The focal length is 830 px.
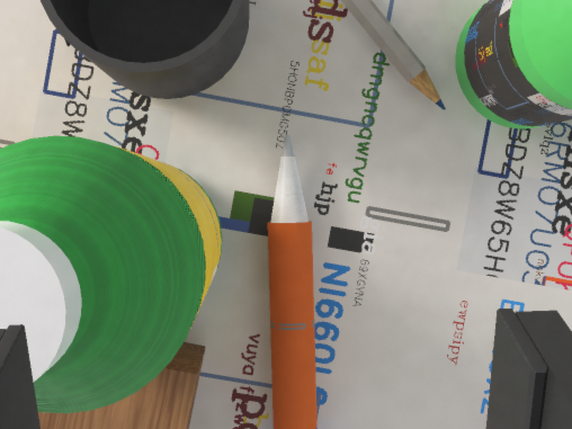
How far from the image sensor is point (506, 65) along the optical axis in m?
0.287

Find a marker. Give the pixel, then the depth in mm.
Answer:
(292, 319), 330 mm

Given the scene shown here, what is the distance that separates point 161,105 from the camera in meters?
0.344

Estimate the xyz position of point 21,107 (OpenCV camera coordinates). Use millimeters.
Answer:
(-108, -44, 342)

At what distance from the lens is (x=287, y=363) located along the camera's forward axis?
1.086ft

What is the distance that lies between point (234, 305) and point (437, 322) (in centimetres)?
8.6

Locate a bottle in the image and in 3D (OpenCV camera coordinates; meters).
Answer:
[34, 285], at (-0.042, 0.012, 0.138)

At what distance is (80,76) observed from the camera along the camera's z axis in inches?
13.47

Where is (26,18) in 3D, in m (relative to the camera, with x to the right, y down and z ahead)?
(-0.106, -0.080, 0.341)

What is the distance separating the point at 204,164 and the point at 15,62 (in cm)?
8.7

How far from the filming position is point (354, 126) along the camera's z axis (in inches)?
13.67

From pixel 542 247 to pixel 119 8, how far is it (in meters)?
0.201

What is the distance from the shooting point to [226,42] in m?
0.284

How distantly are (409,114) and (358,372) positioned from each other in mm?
110

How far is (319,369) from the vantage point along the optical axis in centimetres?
34.9

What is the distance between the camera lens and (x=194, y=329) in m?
0.347

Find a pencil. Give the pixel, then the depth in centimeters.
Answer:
[375,24], 33.7 centimeters
